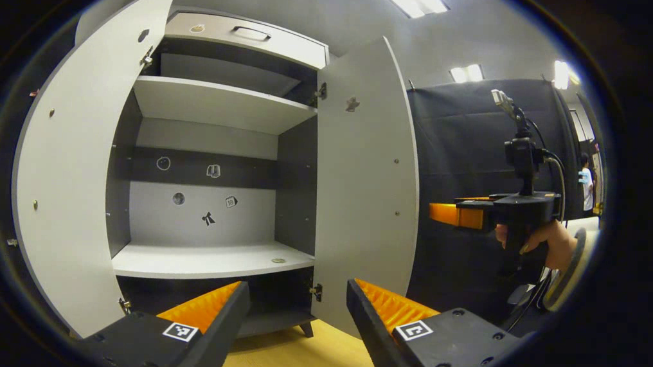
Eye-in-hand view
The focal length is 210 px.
The camera is separated from the cabinet at (220, 145) by 0.591 m.
As far as I can tell, the spot at pixel (297, 42) is 0.491 m from the camera.
The distance of the spot at pixel (157, 214) from the cabinet at (220, 145) is about 0.324 m.
The camera sees the spot at pixel (321, 313) at a depth of 0.430 m.
The picture puts the spot at pixel (283, 191) at a depth of 0.659 m.
Of the spot at pixel (436, 286) and the spot at pixel (196, 174), the shallower in depth is the spot at pixel (196, 174).
